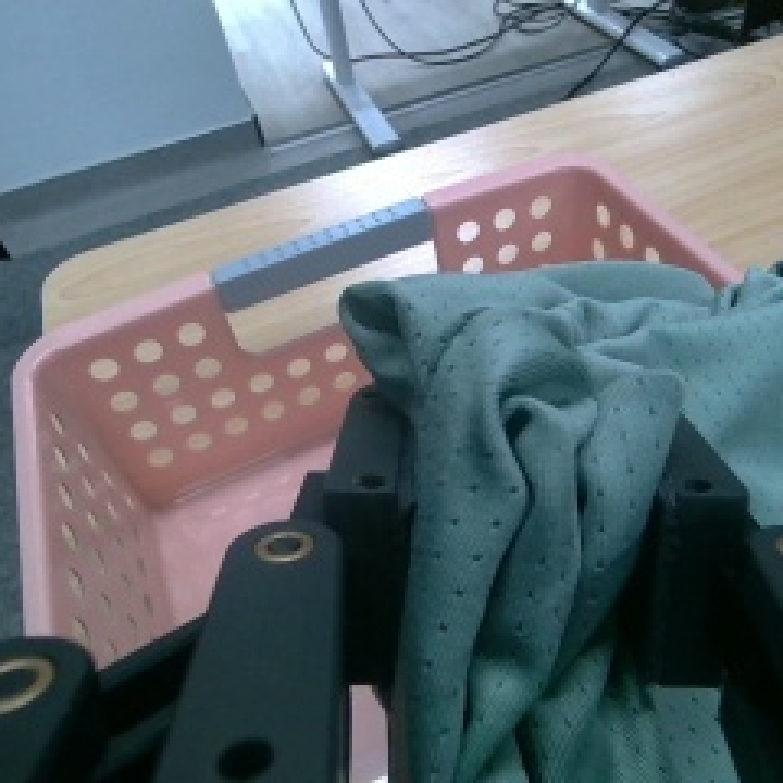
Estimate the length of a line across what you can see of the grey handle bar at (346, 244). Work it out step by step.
True size ≈ 7.6 cm
Edge pixels: (220, 291), (428, 214)
Size in the image = √((428 − 220)² + (291 − 214)²) = 222 px
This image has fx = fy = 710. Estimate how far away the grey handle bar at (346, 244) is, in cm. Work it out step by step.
Distance from the camera = focal length × true size ÷ size in the image = 710 × 7.6 ÷ 222 = 24.3 cm
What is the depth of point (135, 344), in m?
0.234
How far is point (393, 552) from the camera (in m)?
0.076
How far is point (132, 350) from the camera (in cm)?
23.4
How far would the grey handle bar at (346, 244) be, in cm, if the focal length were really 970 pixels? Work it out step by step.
Distance from the camera = focal length × true size ÷ size in the image = 970 × 7.6 ÷ 222 = 33.2 cm
